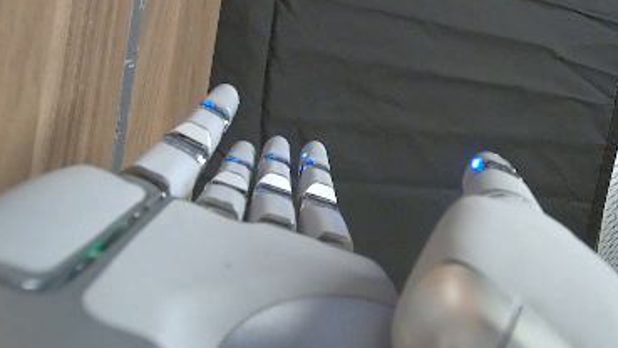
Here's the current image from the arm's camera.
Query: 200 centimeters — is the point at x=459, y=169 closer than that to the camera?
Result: yes
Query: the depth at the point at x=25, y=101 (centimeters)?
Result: 17.2 centimeters
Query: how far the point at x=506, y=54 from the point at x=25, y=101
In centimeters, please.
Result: 75.5 centimeters
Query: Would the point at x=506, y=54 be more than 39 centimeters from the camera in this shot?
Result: yes
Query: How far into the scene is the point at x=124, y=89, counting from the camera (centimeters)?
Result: 26.3 centimeters
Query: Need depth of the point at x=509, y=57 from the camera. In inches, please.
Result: 27.1 inches
